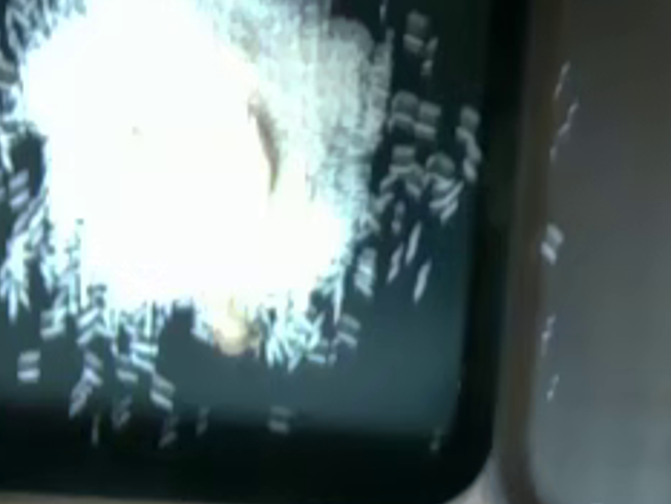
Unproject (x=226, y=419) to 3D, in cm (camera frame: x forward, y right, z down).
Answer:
(28.5, -3.0, 4.8)

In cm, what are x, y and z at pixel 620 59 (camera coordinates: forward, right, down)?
(27.6, 8.7, -6.0)

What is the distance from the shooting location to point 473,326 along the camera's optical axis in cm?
27.5

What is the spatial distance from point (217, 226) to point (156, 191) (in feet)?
0.06

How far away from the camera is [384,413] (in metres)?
0.28

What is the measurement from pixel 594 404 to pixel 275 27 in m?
0.15

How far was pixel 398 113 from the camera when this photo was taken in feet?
0.93

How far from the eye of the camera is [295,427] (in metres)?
0.28

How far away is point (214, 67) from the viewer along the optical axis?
28.0 centimetres

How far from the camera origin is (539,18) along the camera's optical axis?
0.914 feet

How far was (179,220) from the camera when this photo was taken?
0.916 feet

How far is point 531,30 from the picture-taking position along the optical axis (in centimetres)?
27.5

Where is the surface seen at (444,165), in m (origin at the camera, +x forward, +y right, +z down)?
(0.281, 0.033, -0.026)

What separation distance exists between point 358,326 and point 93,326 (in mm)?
75

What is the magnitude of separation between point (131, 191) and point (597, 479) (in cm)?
16.0

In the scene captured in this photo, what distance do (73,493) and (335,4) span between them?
15.9cm

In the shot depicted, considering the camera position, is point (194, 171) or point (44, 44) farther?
point (44, 44)

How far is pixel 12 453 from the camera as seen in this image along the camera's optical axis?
29.1 cm
